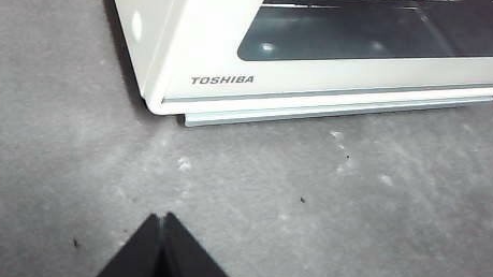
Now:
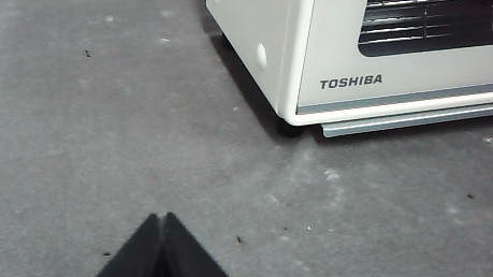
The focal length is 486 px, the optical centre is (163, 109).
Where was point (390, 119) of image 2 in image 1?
[252, 113]
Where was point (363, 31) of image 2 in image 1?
[247, 36]
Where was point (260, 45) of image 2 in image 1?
[137, 14]
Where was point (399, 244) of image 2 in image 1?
[228, 253]
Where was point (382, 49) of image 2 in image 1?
[260, 55]
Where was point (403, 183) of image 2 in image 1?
[248, 179]
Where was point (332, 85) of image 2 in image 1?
[203, 81]
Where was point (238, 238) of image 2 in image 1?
[75, 242]
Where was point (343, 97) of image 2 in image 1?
[211, 92]
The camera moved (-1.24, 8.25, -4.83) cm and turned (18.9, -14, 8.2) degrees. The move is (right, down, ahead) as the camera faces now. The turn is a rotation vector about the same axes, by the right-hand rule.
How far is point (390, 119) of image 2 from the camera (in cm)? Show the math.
Match in image 1: (252, 113)
Lens distortion: small
With the camera's turn undone = (252, 113) rotated by (-18.9, 14, -8.2) degrees = (405, 263)
Shift in y = 263 - 119 = 144 px
Pixels from centre = 263 - 109 = 154 px
Depth = (focal length * move down - pixels from centre * move ahead) / shift = (486 * 8.25 - 154 * (-4.83)) / 144 = (4009.5 - (-743.82)) / 144 = 4753.32 / 144 = 33.0 cm
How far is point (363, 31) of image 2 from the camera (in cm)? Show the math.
Match in image 1: (247, 36)
Lens distortion: small
With the camera's turn undone = (247, 36) rotated by (-18.9, 14, -8.2) degrees = (378, 177)
Shift in y = 177 - 31 = 146 px
Pixels from centre = 177 - 109 = 68 px
Depth = (focal length * move down - pixels from centre * move ahead) / shift = (486 * 8.25 - 68 * (-4.83)) / 146 = (4009.5 - (-328.44)) / 146 = 4337.94 / 146 = 29.7 cm
